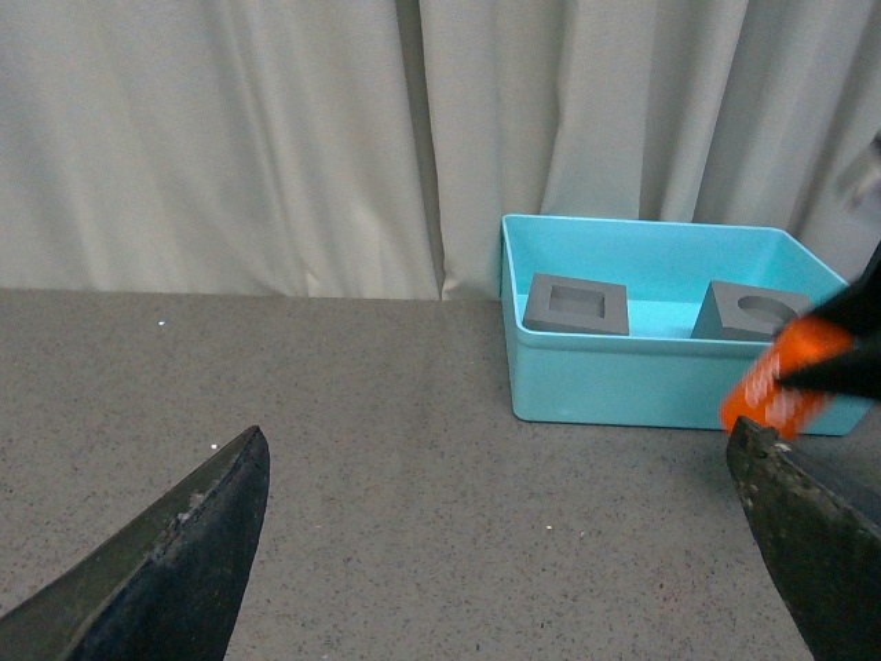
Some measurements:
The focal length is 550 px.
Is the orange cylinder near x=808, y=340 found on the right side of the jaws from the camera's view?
yes

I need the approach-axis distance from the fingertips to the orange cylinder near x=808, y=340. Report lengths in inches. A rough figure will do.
7 inches

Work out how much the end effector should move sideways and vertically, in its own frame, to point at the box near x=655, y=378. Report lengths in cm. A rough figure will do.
right 17 centimetres, down 18 centimetres

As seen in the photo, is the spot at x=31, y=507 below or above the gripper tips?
below

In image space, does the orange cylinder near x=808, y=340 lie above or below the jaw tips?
above

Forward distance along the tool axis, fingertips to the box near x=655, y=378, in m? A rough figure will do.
0.29 metres

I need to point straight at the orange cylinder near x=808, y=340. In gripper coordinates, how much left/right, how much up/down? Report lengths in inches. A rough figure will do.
right 7 inches, down 3 inches

